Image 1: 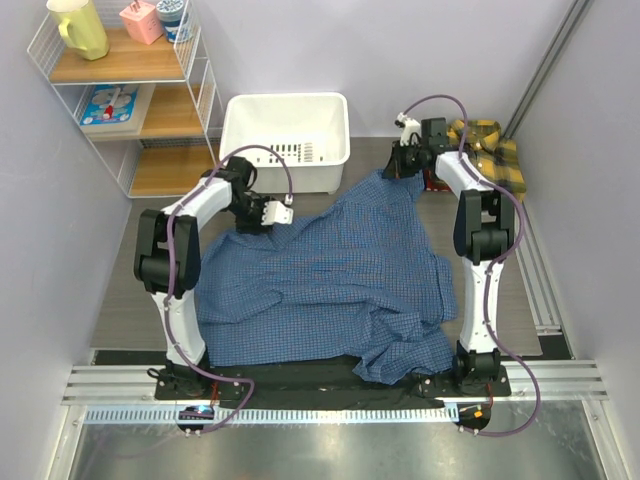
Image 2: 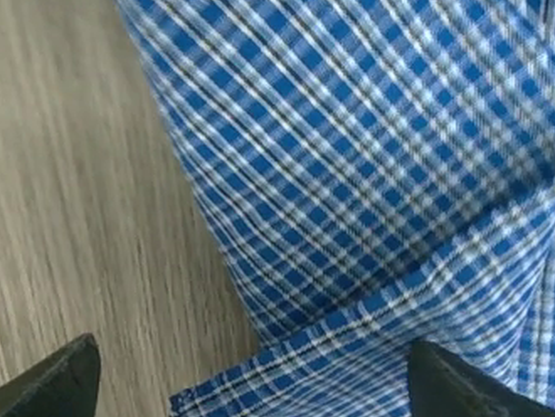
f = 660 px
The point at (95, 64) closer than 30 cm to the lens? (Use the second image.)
yes
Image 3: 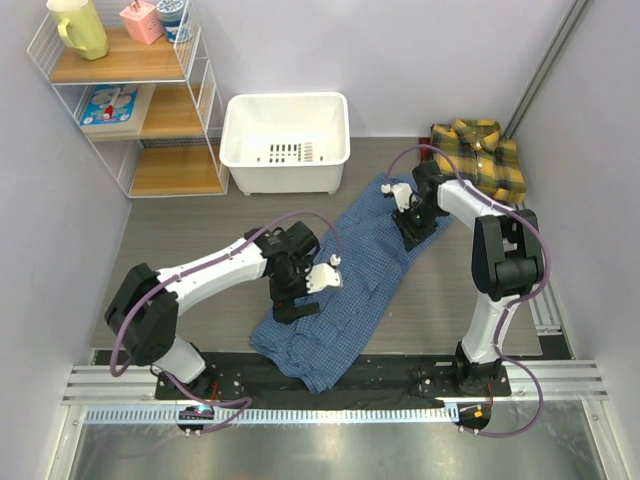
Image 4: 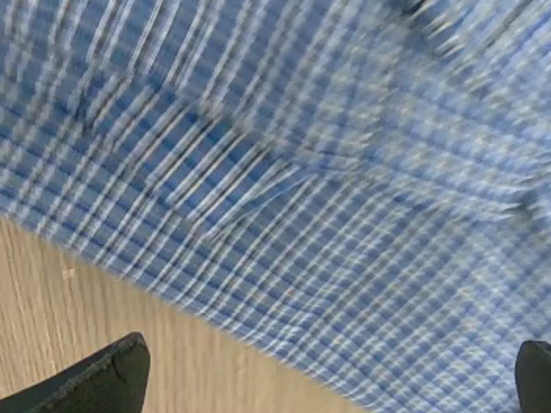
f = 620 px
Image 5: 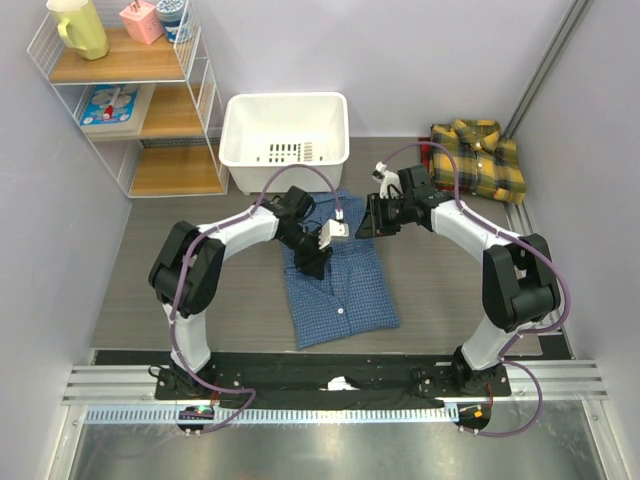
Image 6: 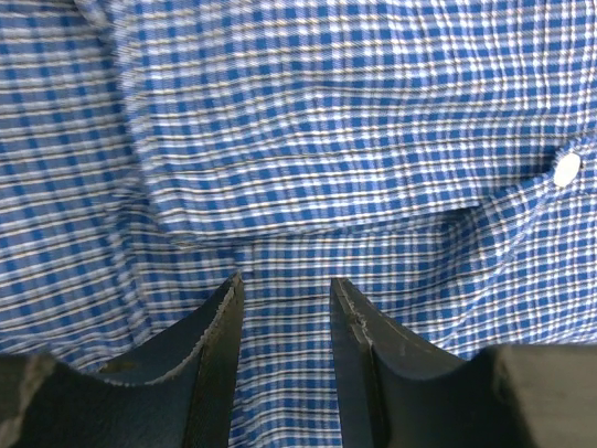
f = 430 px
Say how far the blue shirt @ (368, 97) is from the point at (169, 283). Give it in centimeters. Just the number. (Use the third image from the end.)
9.0
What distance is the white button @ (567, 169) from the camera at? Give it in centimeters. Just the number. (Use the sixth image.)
15.9
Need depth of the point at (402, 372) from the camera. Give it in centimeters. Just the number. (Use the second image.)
15.2
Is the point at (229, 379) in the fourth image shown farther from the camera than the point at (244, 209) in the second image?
yes
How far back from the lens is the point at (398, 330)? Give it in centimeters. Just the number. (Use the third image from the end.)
21.4
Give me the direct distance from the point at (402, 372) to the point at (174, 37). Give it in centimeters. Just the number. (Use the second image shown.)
8.9
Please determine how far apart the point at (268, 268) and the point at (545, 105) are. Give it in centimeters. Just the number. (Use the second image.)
6.7
